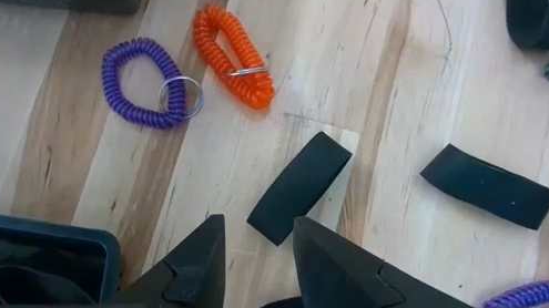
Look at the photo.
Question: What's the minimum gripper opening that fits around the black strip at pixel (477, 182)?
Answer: 2.0 centimeters

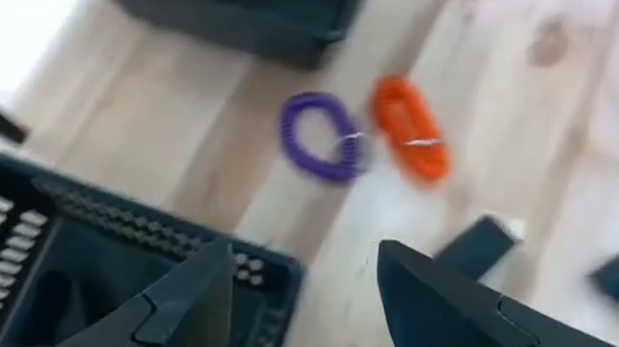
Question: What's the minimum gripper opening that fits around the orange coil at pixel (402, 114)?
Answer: 2.5 centimeters

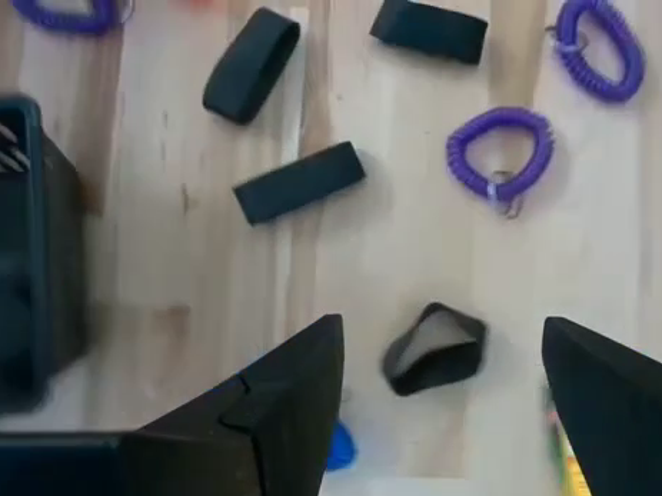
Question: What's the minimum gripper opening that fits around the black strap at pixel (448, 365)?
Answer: 3.3 centimeters

